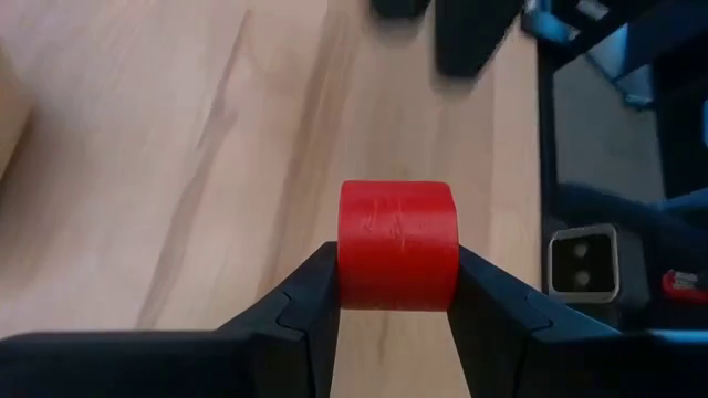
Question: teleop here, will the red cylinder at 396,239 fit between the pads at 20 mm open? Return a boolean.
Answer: false

